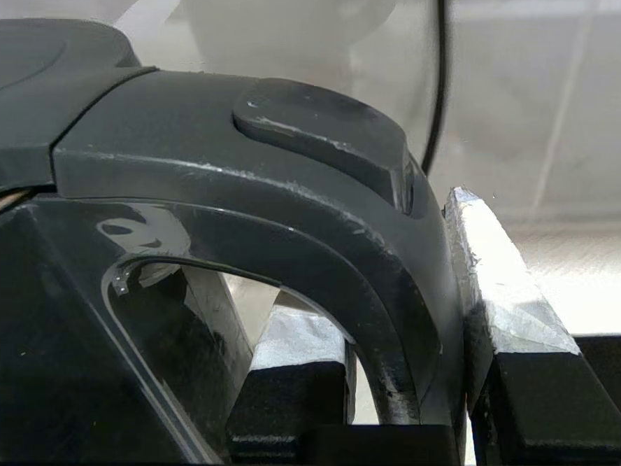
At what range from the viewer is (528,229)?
1.072ft

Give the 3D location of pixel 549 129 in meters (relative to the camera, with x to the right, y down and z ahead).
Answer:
(0.148, -0.065, 0.268)

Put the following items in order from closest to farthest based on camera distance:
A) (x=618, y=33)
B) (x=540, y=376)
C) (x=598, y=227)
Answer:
(x=540, y=376), (x=618, y=33), (x=598, y=227)

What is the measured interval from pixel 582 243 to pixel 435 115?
0.165m

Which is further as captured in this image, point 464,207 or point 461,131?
point 461,131

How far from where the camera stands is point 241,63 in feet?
0.856

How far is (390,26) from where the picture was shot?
0.237 metres

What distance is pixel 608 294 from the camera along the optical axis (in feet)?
1.072

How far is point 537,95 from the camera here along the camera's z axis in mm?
254

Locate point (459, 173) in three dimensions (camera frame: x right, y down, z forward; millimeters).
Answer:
(101, -40, 297)

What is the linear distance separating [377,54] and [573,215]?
0.620 ft

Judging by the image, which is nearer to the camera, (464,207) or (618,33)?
(464,207)

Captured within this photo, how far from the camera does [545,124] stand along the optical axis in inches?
10.47

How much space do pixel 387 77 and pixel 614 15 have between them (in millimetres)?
122

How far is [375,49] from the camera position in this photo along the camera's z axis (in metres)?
0.247

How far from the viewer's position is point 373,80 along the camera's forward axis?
0.852ft

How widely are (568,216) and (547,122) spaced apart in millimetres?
86

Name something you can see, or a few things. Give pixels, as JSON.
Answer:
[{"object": "electric kettle", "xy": [142, 205]}]
